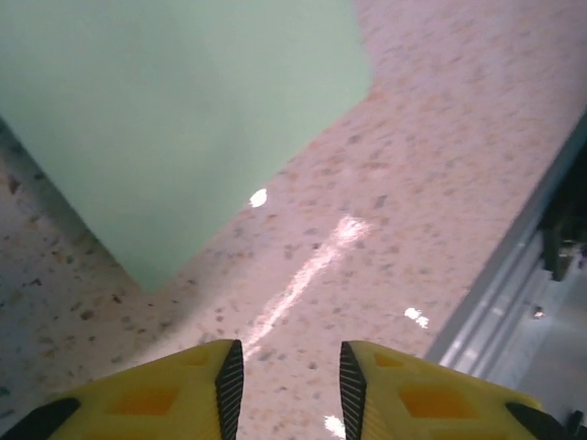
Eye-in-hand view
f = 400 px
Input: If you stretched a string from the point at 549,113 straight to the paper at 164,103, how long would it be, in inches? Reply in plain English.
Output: roughly 9.5 inches
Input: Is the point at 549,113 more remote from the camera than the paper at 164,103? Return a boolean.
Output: True
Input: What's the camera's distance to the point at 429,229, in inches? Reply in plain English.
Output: Roughly 6.9 inches.
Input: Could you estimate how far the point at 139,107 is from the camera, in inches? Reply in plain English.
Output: Somewhere near 3.3 inches.
